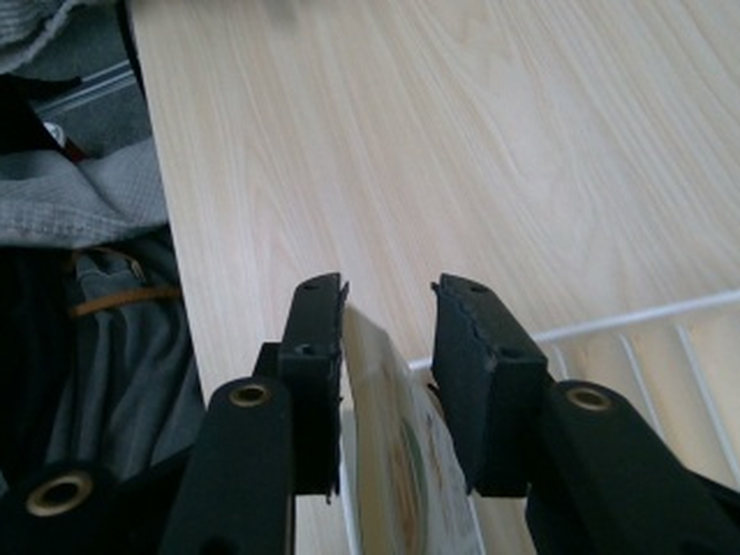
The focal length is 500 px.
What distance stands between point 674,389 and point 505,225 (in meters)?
0.122

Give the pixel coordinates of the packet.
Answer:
(387, 452)

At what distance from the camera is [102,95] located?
1.261 metres

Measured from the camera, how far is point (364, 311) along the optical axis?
30.5 centimetres

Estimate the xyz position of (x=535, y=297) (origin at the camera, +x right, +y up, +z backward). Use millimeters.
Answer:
(93, -11, -290)

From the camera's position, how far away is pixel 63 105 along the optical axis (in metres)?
1.276

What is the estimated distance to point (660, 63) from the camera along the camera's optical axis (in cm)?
32.3

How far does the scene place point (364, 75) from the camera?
35.9 cm

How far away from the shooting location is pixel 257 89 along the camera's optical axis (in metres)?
0.373

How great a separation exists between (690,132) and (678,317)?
0.425ft

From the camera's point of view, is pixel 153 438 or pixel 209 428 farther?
pixel 153 438

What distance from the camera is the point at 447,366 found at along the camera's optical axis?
3.88 inches

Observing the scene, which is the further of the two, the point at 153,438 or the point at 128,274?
the point at 128,274

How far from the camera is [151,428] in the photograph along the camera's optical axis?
0.389 metres

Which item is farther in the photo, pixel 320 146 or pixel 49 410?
pixel 49 410

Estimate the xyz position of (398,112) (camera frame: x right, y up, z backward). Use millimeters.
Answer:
(19, 113, -344)

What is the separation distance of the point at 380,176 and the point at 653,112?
169 mm

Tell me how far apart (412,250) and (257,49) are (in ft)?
0.689
